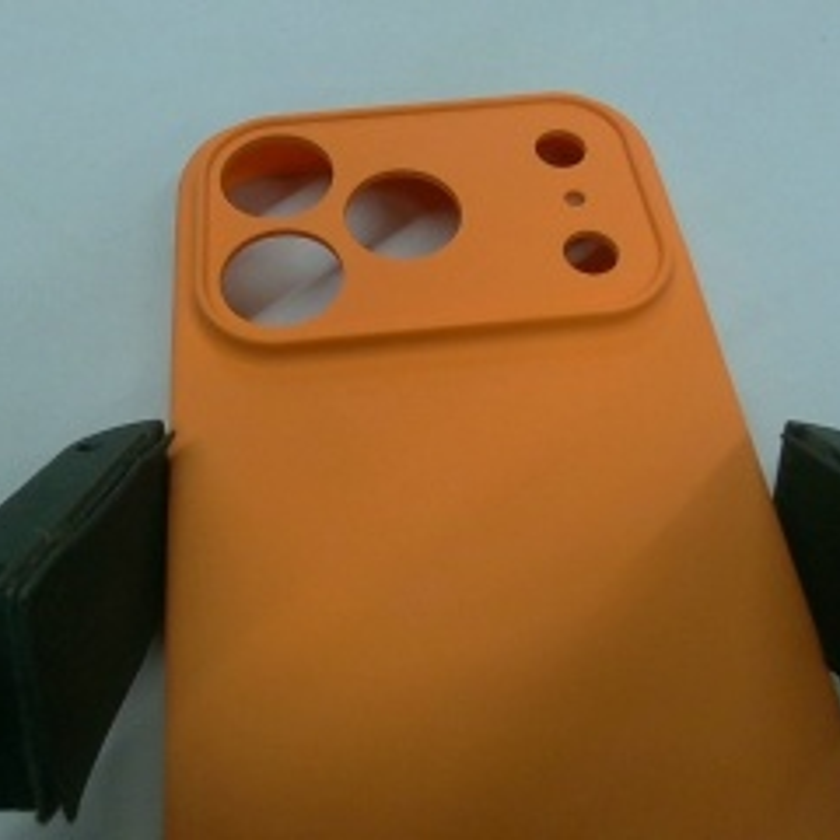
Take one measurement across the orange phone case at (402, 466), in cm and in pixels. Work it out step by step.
True size: about 6.6 cm
Opposite edges: (178, 468), (755, 465)
Size in pixels = sqrt((755 - 178)^2 + (468 - 465)^2) = 577 px
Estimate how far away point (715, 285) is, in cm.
12.2
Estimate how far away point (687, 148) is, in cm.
13.5
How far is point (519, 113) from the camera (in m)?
0.11
